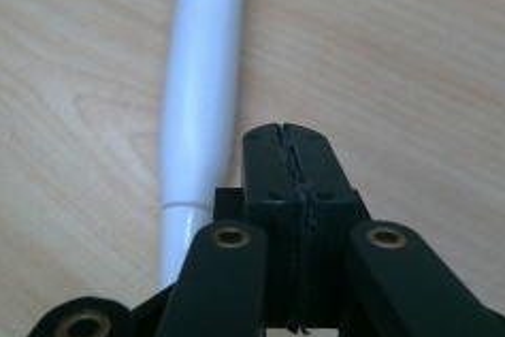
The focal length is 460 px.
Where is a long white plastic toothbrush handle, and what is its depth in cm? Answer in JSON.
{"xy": [205, 58], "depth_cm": 16.0}
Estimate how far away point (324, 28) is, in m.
0.179
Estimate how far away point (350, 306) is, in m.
0.075
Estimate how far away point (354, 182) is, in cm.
15.1
